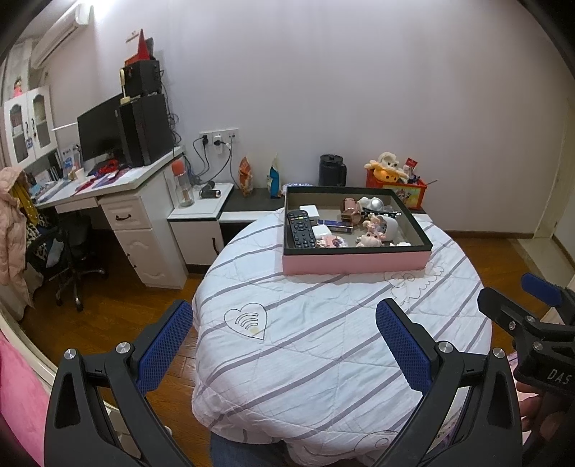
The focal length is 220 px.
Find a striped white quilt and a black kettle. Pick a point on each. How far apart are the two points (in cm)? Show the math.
Striped white quilt: at (323, 341), depth ≈ 27.8 cm
Black kettle: at (332, 171), depth ≈ 113.5 cm
Difference across the image ≈ 54.0 cm
Depth difference = 113.5 - 27.8 = 85.7 cm
Distance = sqrt(difference across the image^2 + depth difference^2) = sqrt(54.0^2 + 85.7^2) = 101.3 cm
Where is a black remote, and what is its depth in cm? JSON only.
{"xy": [300, 228], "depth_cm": 44.3}
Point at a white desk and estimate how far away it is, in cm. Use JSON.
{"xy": [119, 187], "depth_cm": 79.3}
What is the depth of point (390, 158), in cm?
100.4
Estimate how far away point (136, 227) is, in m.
0.939
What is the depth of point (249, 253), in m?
0.427
